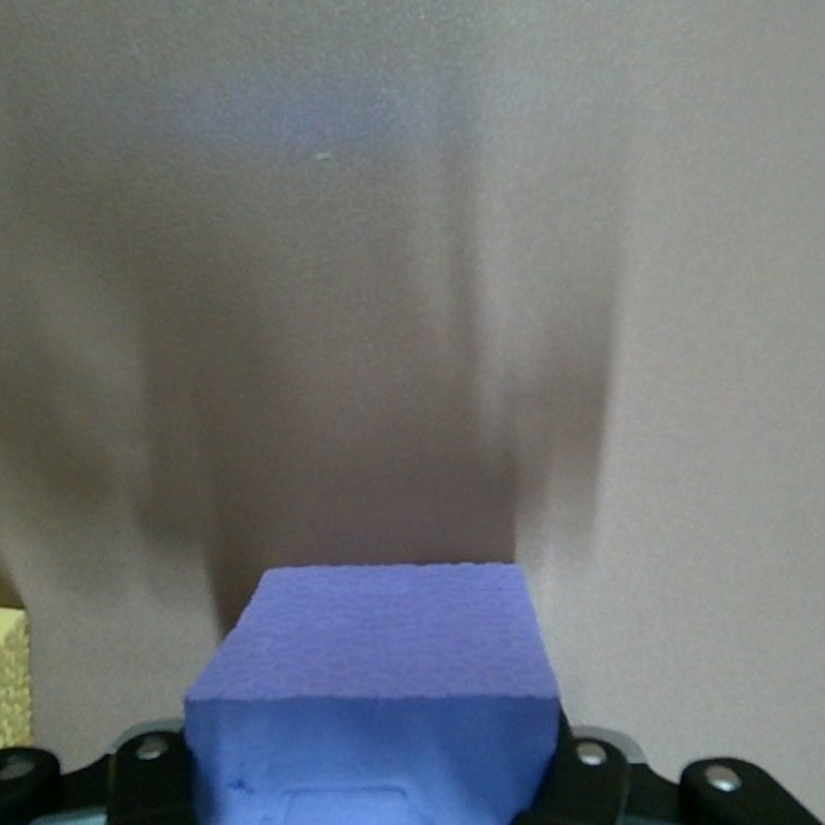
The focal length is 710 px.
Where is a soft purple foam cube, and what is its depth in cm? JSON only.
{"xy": [375, 709], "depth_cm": 11.4}
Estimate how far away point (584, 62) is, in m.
0.13
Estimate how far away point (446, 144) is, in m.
0.14
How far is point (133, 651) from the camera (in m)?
0.17
